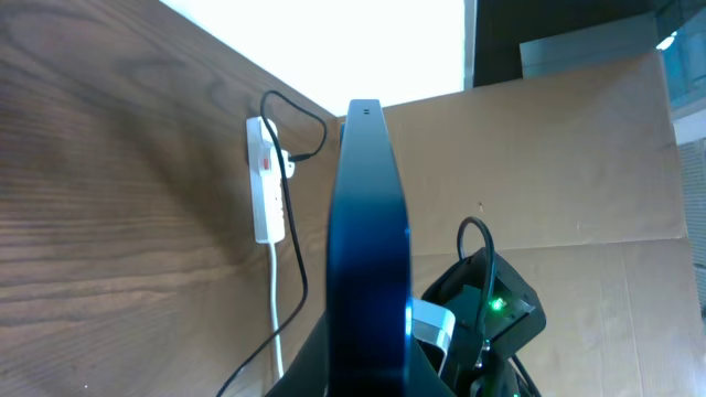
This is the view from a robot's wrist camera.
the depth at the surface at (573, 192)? approximately 32.3 inches
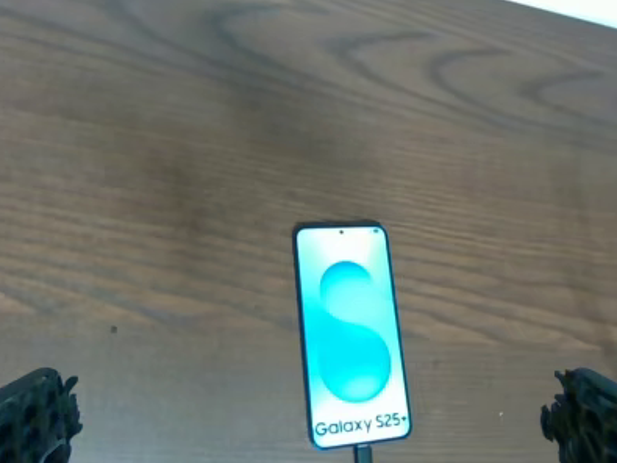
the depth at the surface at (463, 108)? approximately 18.4 inches
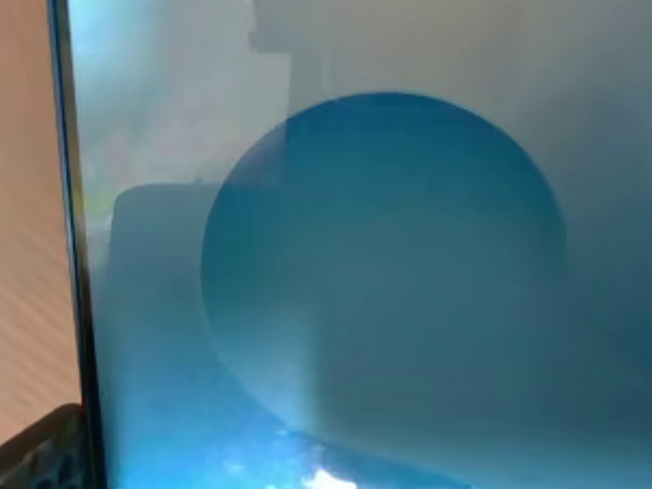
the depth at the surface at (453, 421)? approximately 3.3 inches
